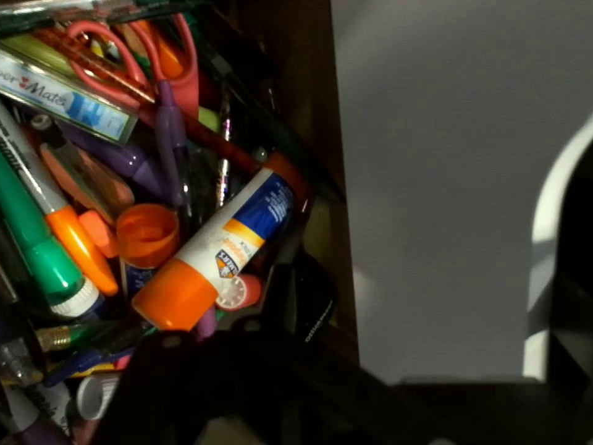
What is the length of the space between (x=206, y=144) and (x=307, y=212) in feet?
0.207

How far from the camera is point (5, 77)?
188mm

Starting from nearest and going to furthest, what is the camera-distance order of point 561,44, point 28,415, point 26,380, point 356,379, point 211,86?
point 356,379
point 561,44
point 26,380
point 28,415
point 211,86

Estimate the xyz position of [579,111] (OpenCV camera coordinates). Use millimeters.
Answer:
(75, -29, 115)

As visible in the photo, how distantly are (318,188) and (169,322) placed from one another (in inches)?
3.84

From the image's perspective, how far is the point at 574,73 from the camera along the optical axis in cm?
11.3

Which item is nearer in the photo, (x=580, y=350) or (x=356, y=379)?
(x=356, y=379)

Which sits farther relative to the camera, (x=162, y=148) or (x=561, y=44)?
(x=162, y=148)

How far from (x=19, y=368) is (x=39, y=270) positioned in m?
0.049

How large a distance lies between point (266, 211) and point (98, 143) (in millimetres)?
81

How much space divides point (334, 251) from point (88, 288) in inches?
5.03

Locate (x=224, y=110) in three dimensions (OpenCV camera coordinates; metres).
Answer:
(-0.037, -0.058, 0.241)

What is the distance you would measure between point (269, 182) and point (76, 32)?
0.332ft

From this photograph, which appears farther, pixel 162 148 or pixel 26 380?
pixel 162 148

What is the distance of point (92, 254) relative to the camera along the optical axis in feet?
0.736

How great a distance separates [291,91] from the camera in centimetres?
23.4

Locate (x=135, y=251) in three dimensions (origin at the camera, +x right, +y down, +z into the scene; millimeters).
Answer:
(-73, 13, 212)

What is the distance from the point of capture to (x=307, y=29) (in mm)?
212

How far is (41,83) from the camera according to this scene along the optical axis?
19.3 cm

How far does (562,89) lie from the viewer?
0.382ft

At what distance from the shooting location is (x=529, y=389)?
0.293 feet

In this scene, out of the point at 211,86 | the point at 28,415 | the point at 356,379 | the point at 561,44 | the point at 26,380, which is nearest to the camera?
the point at 356,379

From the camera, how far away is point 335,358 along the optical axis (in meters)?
0.094
